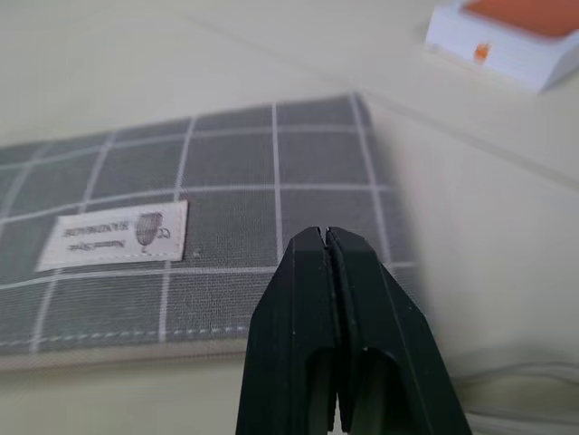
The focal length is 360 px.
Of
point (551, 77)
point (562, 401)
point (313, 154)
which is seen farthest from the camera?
point (551, 77)

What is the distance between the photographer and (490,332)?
0.430 feet

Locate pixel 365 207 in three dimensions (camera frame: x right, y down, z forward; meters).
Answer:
(0.034, -0.004, 0.153)

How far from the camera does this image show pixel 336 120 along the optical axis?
0.19 metres

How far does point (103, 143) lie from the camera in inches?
7.75

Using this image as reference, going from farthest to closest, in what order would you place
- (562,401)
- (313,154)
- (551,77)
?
(551,77)
(313,154)
(562,401)

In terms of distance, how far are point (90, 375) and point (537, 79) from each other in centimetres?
30.2

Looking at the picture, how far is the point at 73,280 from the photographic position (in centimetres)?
14.1

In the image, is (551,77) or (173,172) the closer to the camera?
(173,172)

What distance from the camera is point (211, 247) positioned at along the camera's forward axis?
0.14m

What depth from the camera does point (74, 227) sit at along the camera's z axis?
158 mm

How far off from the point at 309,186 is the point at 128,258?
82 mm

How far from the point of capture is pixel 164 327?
0.413 ft

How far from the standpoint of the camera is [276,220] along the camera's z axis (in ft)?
0.49

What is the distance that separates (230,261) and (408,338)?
89 millimetres

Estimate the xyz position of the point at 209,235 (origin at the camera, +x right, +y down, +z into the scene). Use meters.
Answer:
(-0.031, 0.007, 0.147)

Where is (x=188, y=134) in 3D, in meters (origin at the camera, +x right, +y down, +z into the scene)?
(-0.051, -0.044, 0.189)

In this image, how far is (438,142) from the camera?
0.21m

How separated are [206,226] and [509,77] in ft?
0.77

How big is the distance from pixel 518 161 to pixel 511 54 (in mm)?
96

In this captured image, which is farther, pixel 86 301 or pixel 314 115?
pixel 314 115

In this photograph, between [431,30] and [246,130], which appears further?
[431,30]
